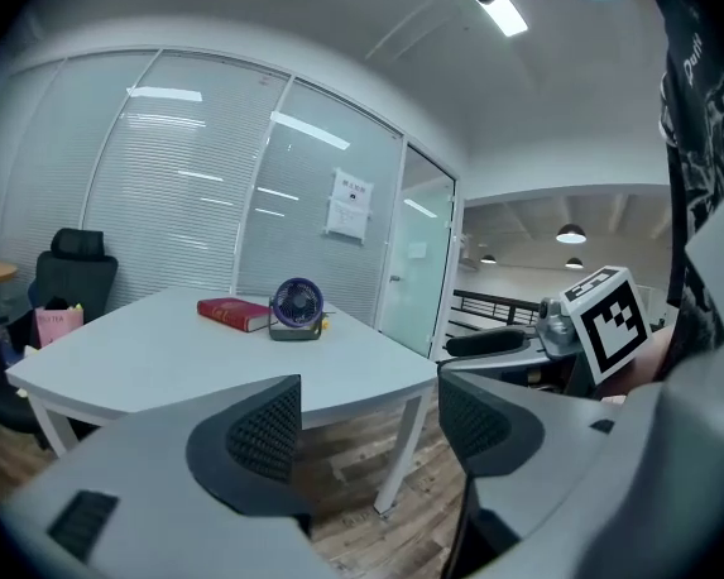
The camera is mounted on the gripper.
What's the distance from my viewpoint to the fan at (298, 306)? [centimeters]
About 57.3 cm

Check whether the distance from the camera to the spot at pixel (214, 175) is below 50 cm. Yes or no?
No

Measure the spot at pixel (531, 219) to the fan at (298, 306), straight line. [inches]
About 195.4 in

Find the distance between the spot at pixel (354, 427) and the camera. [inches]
About 43.3 in

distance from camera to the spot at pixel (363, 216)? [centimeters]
About 146.5 cm

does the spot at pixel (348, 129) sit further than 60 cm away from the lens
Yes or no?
Yes

